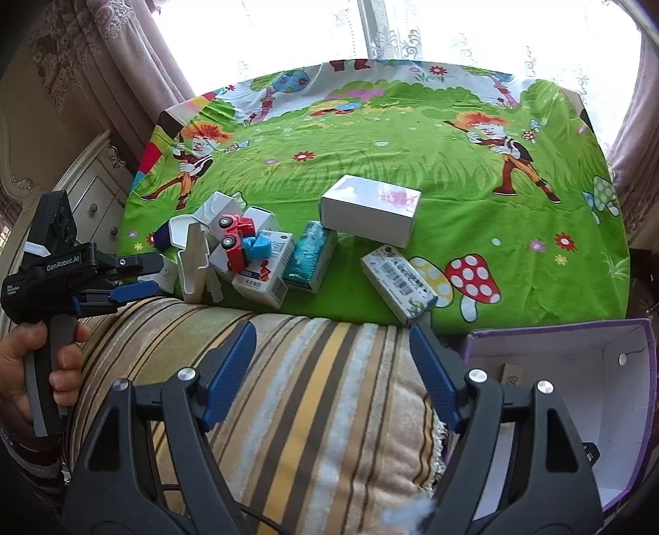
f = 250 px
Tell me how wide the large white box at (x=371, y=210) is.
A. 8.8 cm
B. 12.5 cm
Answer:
A
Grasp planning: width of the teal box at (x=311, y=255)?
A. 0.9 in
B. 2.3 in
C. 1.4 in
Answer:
C
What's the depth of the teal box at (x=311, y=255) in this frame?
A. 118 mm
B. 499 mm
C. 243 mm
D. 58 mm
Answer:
C
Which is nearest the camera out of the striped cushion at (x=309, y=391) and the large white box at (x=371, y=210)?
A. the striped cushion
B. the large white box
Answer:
A
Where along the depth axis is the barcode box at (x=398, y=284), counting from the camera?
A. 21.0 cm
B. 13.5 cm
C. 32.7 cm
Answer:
A
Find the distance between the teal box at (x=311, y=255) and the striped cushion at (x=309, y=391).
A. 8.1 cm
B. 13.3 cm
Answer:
B
